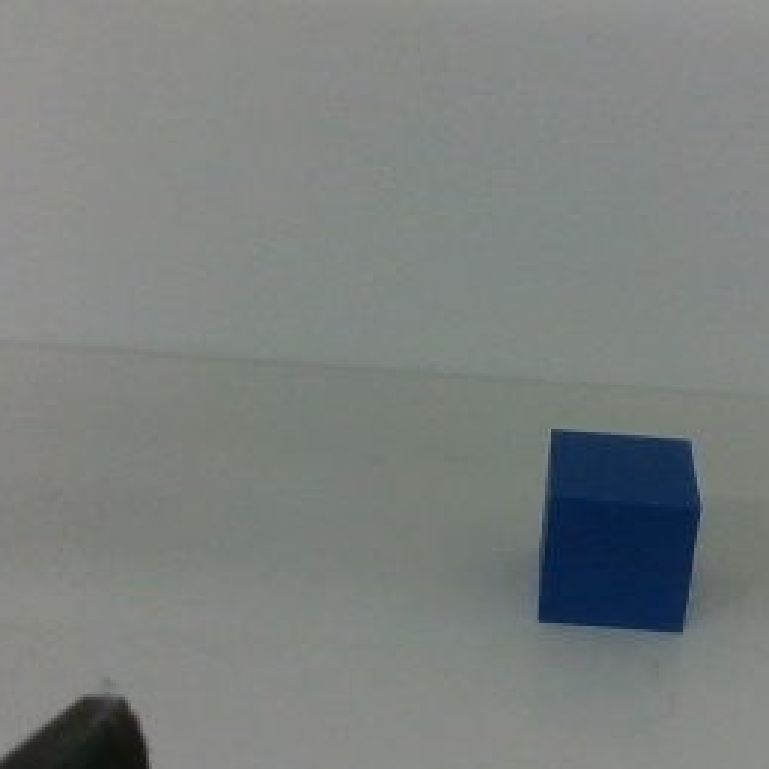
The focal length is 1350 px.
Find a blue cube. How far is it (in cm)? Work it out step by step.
Location: (618, 529)
Opposite edges: (614, 625), (629, 435)
Span in pixels = sqrt((629 - 614)**2 + (625 - 435)**2) = 191 px
Actual span ~ 6.6 cm
Depth = focal length * actual span / span in pixels = 1350 * 6.6 / 191 = 46.6 cm
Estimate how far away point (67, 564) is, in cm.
47.5
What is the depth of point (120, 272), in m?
0.64
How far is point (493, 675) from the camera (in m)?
0.44
